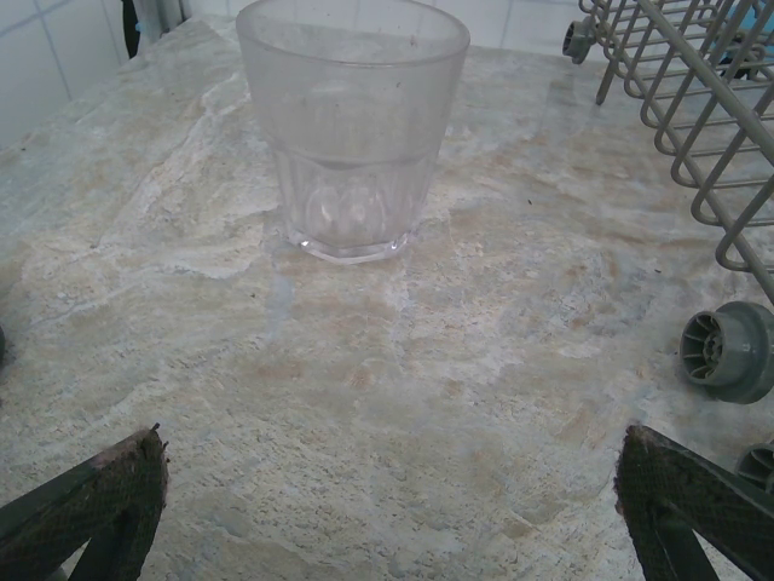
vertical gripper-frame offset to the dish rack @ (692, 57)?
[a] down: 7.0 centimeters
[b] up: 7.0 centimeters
b
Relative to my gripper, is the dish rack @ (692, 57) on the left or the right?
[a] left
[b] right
b
